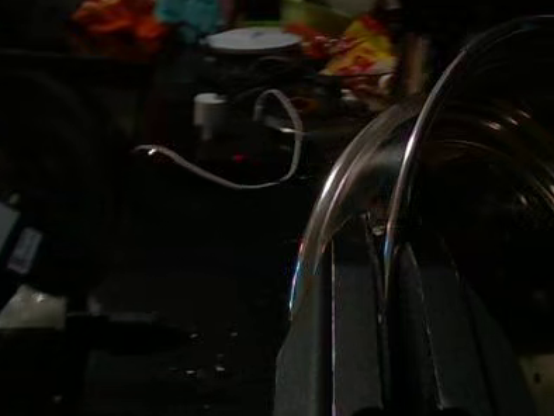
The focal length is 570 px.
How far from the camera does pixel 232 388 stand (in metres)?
0.381

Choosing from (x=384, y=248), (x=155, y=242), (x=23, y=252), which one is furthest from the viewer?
(x=155, y=242)

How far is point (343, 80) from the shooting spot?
3.081 ft

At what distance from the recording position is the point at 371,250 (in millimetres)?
91

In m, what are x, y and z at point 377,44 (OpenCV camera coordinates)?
(0.174, -0.286, 0.962)

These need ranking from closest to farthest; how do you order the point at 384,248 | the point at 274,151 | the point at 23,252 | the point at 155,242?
1. the point at 384,248
2. the point at 23,252
3. the point at 155,242
4. the point at 274,151

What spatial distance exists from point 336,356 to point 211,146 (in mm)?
694

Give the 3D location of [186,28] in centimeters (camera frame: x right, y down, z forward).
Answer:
(-19.4, -38.7, 122.2)

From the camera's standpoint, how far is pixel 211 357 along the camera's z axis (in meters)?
0.404

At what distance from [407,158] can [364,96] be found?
0.851 metres

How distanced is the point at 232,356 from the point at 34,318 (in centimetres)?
14.4

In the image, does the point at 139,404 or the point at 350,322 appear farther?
the point at 139,404

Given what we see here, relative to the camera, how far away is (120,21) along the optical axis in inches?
48.06

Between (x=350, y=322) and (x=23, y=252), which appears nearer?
(x=350, y=322)

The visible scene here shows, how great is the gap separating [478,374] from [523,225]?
0.384ft

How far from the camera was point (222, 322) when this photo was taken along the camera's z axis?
43.9 cm

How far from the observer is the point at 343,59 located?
38.54 inches

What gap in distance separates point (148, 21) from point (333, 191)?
122.4 cm

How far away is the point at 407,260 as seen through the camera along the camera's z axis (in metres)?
0.088

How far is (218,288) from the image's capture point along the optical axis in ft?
1.572

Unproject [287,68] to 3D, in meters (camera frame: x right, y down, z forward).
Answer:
(0.019, -0.249, 0.998)

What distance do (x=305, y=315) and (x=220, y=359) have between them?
1.101 feet

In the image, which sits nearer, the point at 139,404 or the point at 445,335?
the point at 445,335
